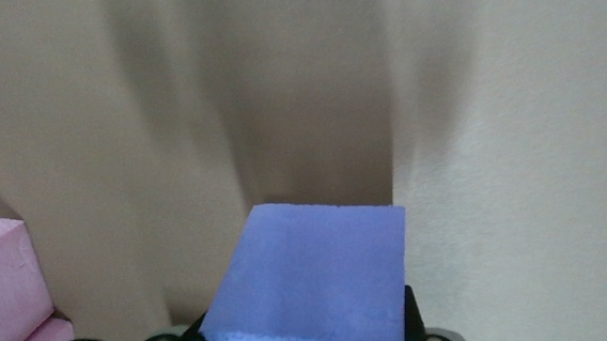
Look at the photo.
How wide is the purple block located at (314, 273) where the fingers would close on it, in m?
Probably around 0.057 m.
